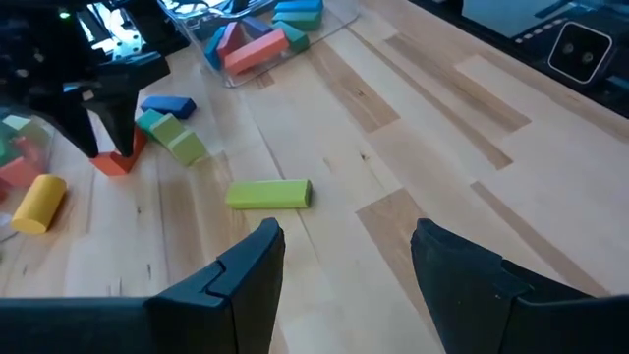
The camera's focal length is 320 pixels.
After a horizontal flip of the image, would the small blue block at column 180, row 106 sit on the right side of the yellow cylinder at column 35, row 211? No
Tapping the yellow cylinder at column 35, row 211 on its left side as the camera sees it: will that move the yellow cylinder at column 35, row 211 away from the lime-green block at column 262, row 195? No
To move the small blue block at column 180, row 106 off the picture by the shortest route, should it be slid right or left? Left
